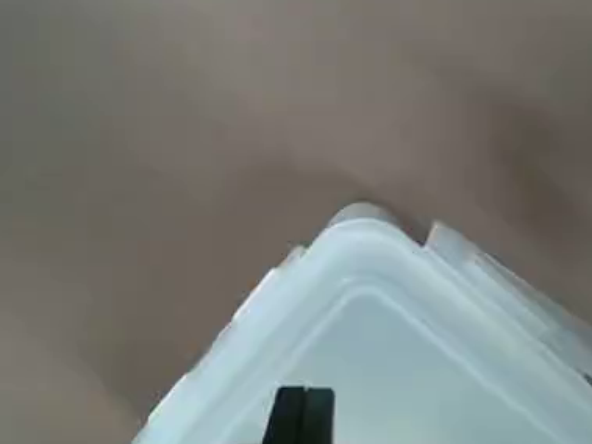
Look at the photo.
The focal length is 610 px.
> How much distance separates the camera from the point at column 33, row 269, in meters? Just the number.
0.33
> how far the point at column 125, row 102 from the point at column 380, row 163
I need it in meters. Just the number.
0.13
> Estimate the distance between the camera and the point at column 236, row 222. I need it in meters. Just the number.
0.31
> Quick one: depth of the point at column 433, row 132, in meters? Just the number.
0.29
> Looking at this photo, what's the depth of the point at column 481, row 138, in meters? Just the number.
0.29
